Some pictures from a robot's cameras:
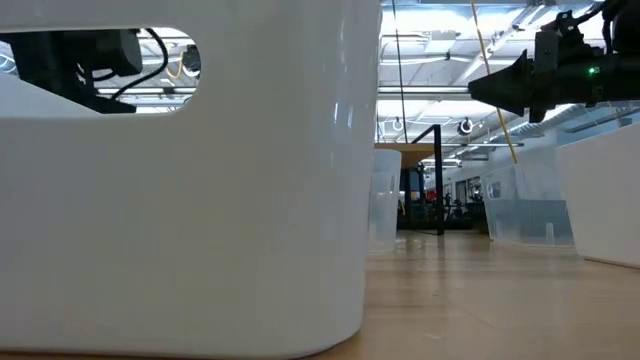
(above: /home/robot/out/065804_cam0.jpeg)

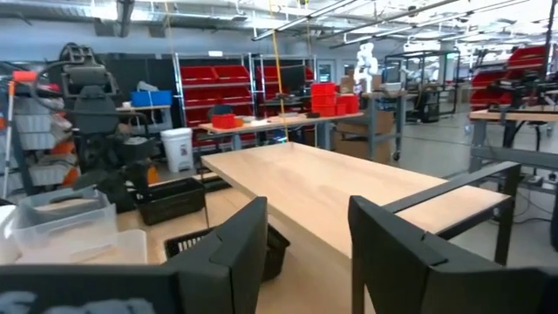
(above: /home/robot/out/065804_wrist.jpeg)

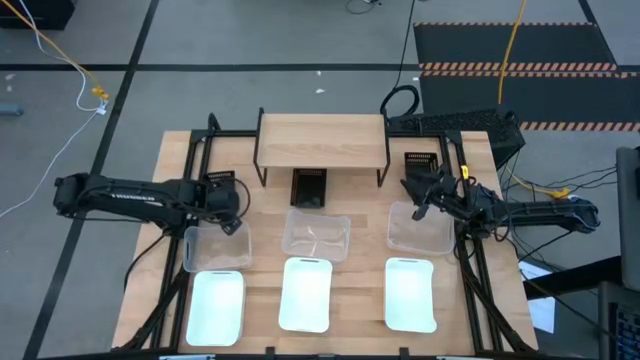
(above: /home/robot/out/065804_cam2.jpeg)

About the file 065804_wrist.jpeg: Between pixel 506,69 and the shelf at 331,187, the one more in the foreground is the shelf at 331,187.
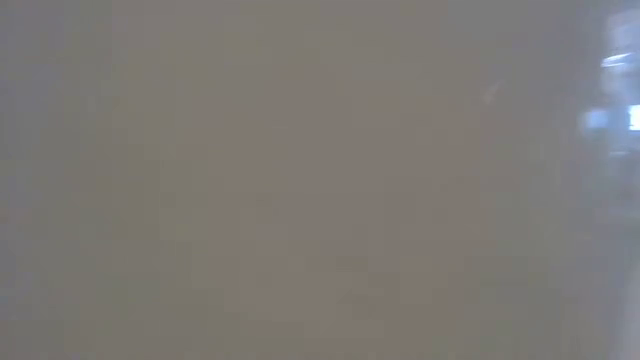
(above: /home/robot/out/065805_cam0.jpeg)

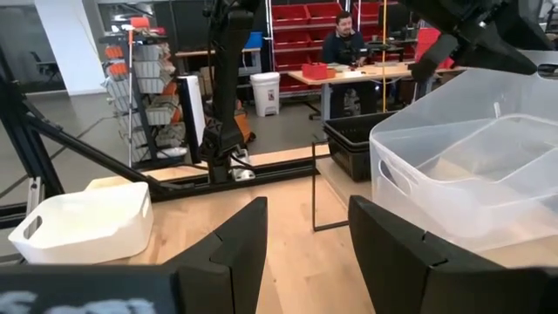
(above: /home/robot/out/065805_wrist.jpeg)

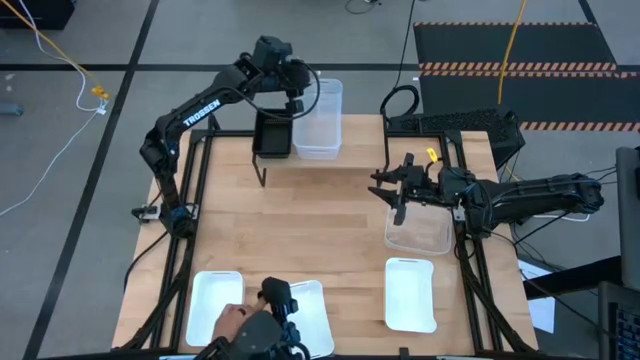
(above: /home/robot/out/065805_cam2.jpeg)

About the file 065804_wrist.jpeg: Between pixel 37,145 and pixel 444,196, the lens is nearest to pixel 444,196.
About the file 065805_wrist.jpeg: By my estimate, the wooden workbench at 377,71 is 2.6 m from the camera.
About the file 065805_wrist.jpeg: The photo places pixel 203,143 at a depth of 0.7 m.
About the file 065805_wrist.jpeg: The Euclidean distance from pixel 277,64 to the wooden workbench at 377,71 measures 1.8 m.
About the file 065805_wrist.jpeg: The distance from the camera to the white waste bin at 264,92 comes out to 3.7 m.
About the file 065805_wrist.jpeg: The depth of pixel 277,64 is 4.0 m.
